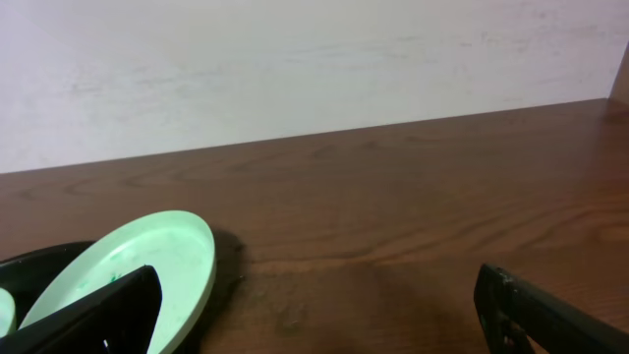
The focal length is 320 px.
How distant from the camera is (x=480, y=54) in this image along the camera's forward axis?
55.4 cm

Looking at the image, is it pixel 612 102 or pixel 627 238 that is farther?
pixel 612 102

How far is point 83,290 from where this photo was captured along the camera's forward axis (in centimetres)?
31.5

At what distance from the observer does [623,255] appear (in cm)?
29.0

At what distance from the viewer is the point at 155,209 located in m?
0.458

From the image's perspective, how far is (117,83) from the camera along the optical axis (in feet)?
1.851

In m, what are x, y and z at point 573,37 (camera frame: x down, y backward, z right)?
(-0.237, -0.543, 0.450)

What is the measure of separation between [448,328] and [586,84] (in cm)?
59.3

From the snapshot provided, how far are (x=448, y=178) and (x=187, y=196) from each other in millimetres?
379

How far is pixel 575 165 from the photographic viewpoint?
421mm

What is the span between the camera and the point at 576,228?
32.6cm

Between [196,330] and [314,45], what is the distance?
456 mm

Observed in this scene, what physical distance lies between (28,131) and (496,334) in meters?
0.801

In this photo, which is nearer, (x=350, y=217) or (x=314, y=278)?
(x=314, y=278)

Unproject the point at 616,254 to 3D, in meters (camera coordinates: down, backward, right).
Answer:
(0.072, -0.292, 0.281)

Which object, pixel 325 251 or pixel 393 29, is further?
pixel 393 29

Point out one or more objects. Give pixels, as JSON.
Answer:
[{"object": "plate", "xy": [156, 261]}]

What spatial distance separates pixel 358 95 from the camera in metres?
0.587
